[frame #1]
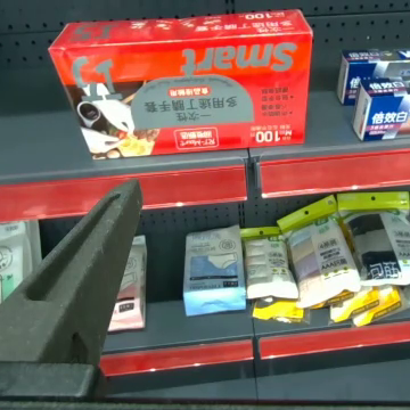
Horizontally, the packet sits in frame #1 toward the right.
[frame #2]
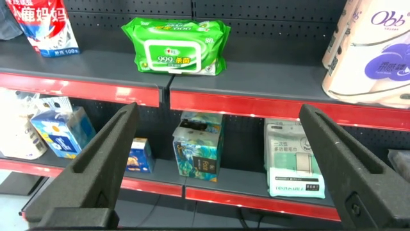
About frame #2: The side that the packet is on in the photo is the left.
